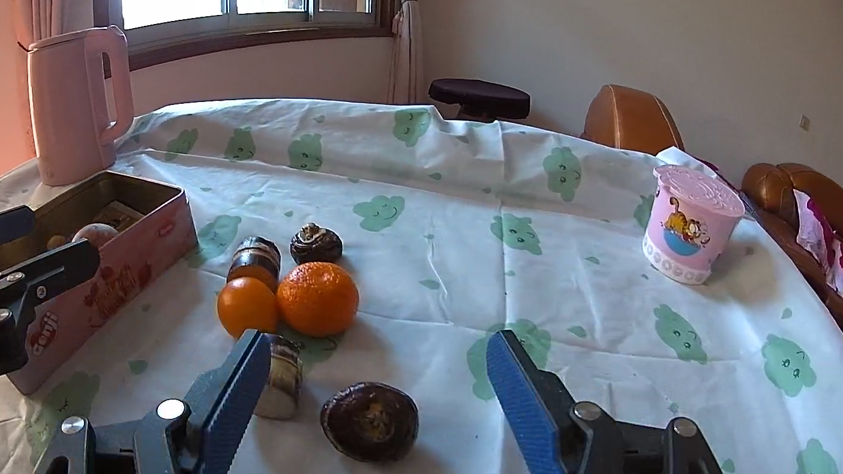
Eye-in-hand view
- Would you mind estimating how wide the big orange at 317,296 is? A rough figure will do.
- 5 cm
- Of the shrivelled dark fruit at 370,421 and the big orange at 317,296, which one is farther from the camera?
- the big orange
